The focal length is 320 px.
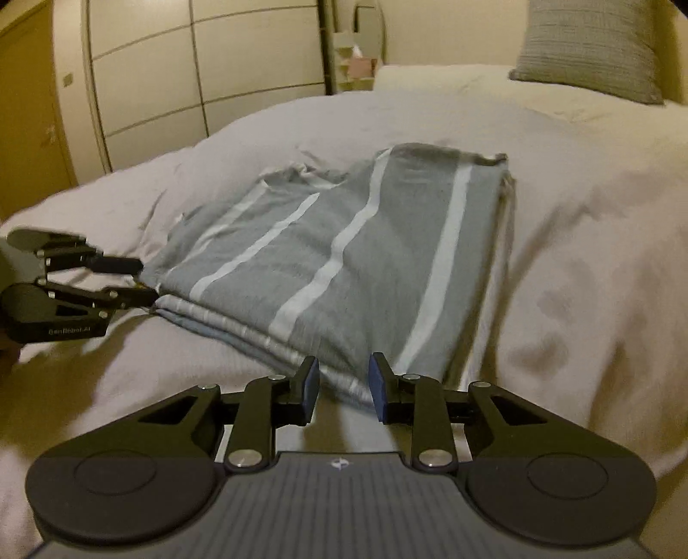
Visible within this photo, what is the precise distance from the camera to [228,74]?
163.9cm

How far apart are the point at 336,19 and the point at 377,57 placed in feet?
2.317

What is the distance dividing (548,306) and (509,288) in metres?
0.030

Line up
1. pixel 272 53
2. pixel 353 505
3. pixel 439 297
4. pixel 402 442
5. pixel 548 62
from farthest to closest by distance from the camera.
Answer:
pixel 272 53, pixel 548 62, pixel 439 297, pixel 402 442, pixel 353 505

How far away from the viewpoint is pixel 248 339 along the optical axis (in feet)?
0.608

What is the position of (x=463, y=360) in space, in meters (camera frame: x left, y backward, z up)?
(-0.064, -0.153, -0.034)

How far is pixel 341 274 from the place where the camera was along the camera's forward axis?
8.21 inches

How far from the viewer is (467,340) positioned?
0.159 m

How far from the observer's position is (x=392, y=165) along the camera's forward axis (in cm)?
27.7

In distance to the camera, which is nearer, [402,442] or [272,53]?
[402,442]

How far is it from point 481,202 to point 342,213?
0.116 meters

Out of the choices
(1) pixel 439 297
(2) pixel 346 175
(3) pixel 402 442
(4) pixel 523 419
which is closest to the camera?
(4) pixel 523 419

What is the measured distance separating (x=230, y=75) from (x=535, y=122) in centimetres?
194.2

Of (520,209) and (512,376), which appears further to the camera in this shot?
(520,209)

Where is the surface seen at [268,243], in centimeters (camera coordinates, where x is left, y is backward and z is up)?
(5.8, -26.1, 4.3)

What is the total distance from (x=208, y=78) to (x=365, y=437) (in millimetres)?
2238

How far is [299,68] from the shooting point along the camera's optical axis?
1.779 m

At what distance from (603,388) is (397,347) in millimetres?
136

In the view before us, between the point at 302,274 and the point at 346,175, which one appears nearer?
the point at 302,274

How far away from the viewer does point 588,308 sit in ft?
0.526

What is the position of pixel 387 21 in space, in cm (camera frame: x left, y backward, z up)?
(-25.7, -119.9, 141.3)

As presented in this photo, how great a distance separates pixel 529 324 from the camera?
0.576 feet

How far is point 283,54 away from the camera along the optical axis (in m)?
1.682
